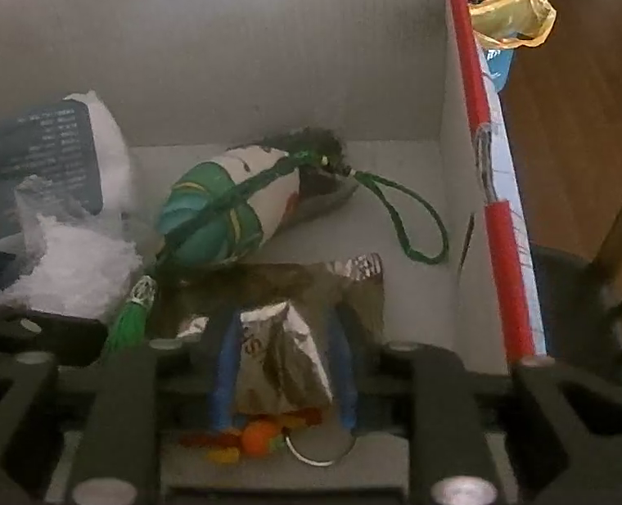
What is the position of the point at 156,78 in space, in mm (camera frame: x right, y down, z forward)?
(-76, -85, 286)

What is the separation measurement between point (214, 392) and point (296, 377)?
10.7 centimetres

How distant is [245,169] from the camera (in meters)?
0.226

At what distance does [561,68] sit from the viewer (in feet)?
4.579

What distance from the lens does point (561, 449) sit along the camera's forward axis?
2.71 inches

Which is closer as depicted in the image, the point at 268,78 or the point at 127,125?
the point at 268,78

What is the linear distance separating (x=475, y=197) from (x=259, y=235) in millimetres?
86

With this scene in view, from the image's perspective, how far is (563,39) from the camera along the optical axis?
1457 millimetres

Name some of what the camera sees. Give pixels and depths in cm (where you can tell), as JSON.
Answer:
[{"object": "crumpled silver foil packet", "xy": [284, 340], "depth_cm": 20.5}, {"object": "key ring", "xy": [300, 442]}]

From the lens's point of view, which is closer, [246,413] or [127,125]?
[246,413]

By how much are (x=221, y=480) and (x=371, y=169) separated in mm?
167

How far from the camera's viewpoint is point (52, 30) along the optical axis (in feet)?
0.860

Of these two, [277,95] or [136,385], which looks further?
[277,95]

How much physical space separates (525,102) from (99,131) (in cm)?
127.4

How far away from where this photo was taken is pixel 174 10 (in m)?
0.254

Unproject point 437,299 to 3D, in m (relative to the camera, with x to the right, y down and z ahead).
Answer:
(0.056, 0.021, 0.265)

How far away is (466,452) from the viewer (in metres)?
0.070

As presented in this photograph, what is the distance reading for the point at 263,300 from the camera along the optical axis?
0.216 m
